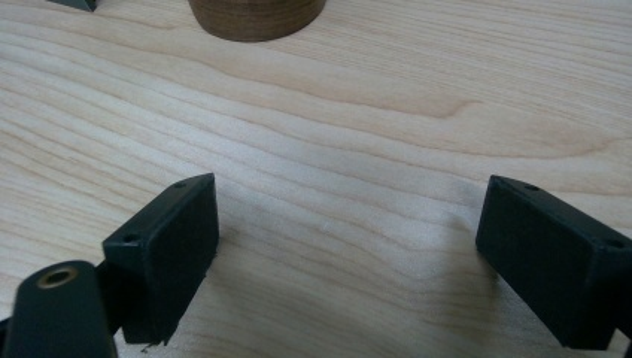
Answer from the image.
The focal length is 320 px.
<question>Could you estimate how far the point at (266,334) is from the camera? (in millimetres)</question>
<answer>I'd estimate 89 mm.</answer>
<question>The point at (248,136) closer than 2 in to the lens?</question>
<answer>No</answer>
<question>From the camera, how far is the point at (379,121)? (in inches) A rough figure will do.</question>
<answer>The depth is 5 in.</answer>
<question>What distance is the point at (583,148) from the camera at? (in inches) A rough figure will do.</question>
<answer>Maybe 5 in.</answer>
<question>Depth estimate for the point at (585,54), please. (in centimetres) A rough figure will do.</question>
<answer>Roughly 14 cm from the viewpoint.</answer>
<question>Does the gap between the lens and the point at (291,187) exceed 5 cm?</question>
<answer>Yes</answer>
